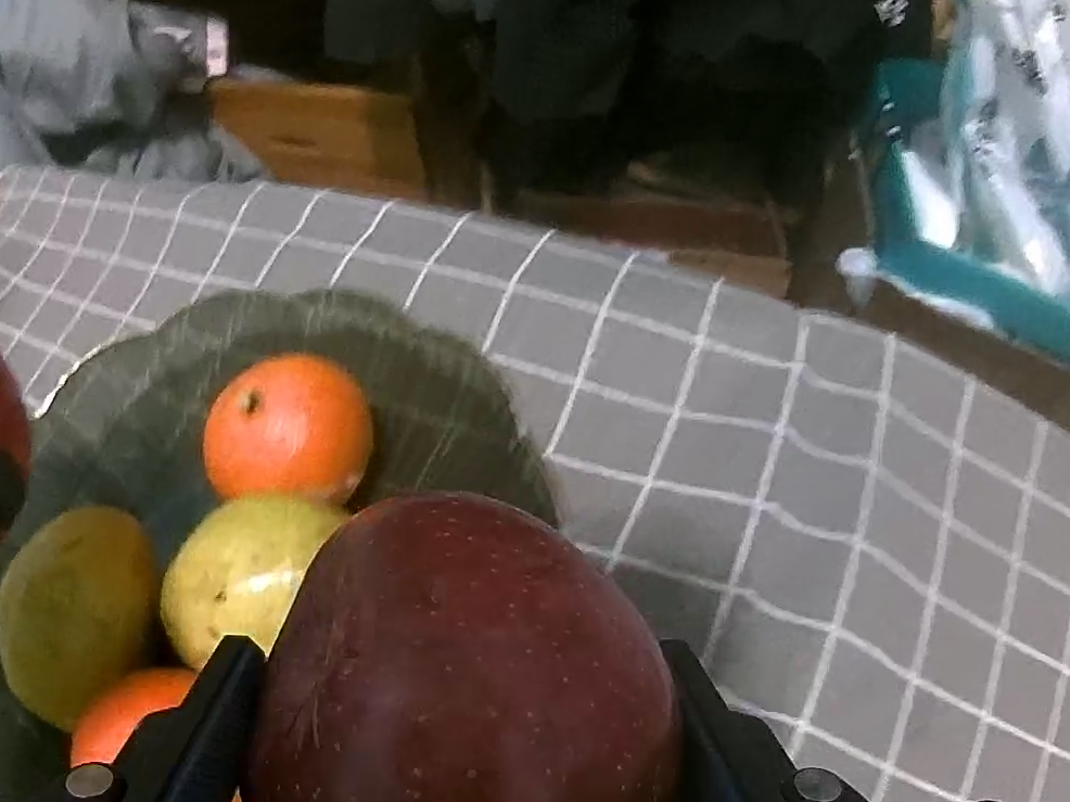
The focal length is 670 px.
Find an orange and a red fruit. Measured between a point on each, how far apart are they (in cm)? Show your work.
Orange: at (291, 428), depth ≈ 21.9 cm
Red fruit: at (466, 755), depth ≈ 7.1 cm
Offset across the image ≈ 7.4 cm
Depth offset = 21.9 - 7.1 = 14.8 cm
Straight-line distance = √(offset across the image² + depth offset²) = √(7.4² + 14.8²) = 16.5 cm
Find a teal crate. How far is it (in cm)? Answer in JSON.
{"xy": [905, 89], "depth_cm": 37.4}
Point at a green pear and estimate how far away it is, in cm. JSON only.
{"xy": [237, 574], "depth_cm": 17.9}
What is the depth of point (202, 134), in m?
0.763
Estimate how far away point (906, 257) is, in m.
0.321
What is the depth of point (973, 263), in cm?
29.2
